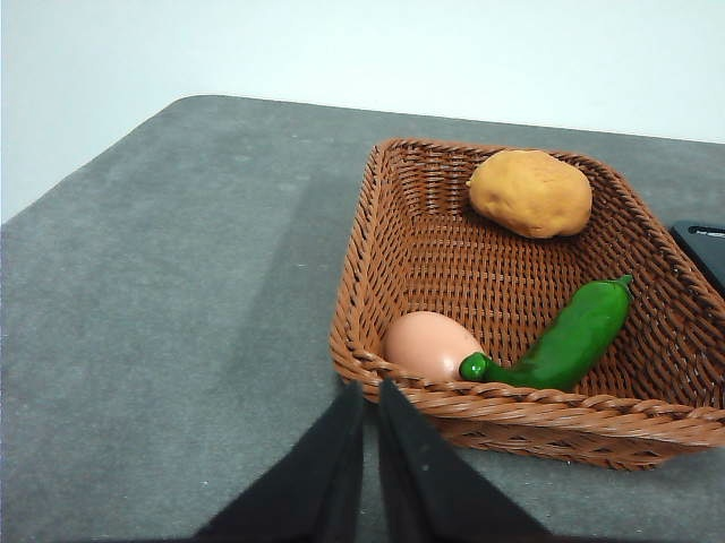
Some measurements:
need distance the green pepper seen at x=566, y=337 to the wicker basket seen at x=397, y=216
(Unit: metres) 0.161 metres
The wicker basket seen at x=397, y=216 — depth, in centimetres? 38.6 centimetres
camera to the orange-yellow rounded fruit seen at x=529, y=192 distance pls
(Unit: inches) 14.6 inches
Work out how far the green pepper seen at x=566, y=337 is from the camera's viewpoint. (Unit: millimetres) 272 millimetres
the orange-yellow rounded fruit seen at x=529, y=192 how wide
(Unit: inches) 2.5 inches
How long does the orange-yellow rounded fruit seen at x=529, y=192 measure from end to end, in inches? 3.6 inches
